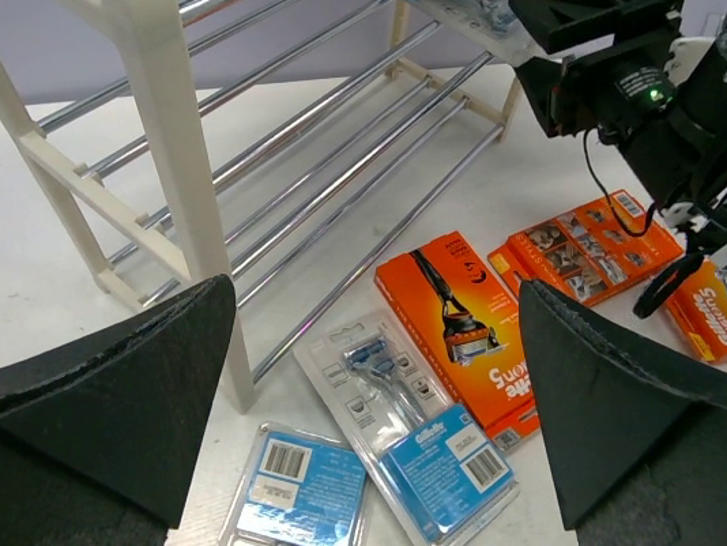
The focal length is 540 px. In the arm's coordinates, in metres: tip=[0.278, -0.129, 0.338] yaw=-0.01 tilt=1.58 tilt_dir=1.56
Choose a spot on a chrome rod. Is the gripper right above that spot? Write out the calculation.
Chrome rod: pixel (282, 349)
Spot straight below the gripper: (331, 514)
Gap right in the image ≈ -0.052 m
Gap up in the image ≈ 0.120 m
Image right, in the arm's axes = (cos(yaw), sin(yaw)) = (cos(-0.01), sin(-0.01)) = (1.000, -0.010)
Image up, in the arm's axes = (-sin(yaw), cos(yaw)) = (0.010, 1.000)
Move = gap right · image right + gap up · image up = -0.052 · (1.000, -0.010) + 0.120 · (0.010, 1.000) = (-0.051, 0.121) m
New position = tip + move = (0.278, -0.129) + (-0.051, 0.121) = (0.227, -0.008) m
Length of the move = √((-0.051)² + 0.121²) = 0.131 m
Lined up (within 0.02 m)? 0.131 ≥ 0.02, so no
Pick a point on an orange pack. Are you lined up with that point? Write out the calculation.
Orange pack: pixel (579, 252)
Spot straight below the gripper: (331, 514)
Gap right in the image ≈ 0.232 m
Gap up in the image ≈ 0.253 m
Image right, in the arm's axes = (cos(yaw), sin(yaw)) = (cos(-0.01), sin(-0.01)) = (1.000, -0.010)
Image up, in the arm's axes = (-sin(yaw), cos(yaw)) = (0.010, 1.000)
Move = gap right · image right + gap up · image up = 0.232 · (1.000, -0.010) + 0.253 · (0.010, 1.000) = (0.235, 0.251) m
New position = tip + move = (0.278, -0.129) + (0.235, 0.251) = (0.513, 0.122) m
Length of the move = √(0.235² + 0.251²) = 0.344 m
Lined up (within 0.02 m)? 0.344 ≥ 0.02, so no
